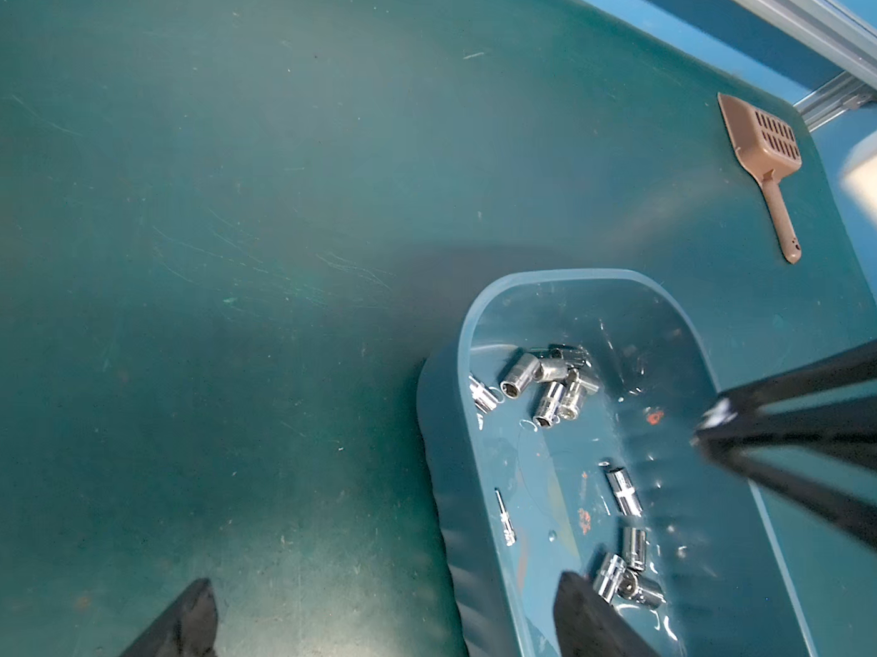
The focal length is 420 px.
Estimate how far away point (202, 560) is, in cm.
16.2
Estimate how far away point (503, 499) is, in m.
0.218
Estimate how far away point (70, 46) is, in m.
0.196
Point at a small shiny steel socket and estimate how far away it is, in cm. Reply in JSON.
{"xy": [519, 376], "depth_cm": 23.2}
